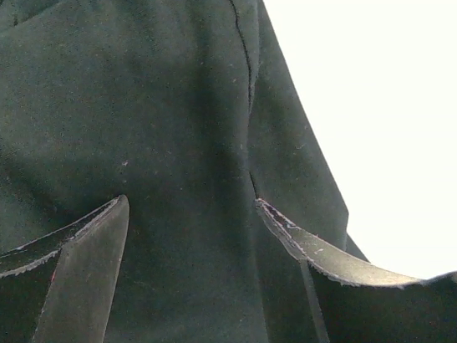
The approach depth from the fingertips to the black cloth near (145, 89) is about 3.5 cm.
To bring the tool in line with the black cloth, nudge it left.
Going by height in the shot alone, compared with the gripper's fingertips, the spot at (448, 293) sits lower.
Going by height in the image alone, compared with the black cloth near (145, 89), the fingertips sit lower.
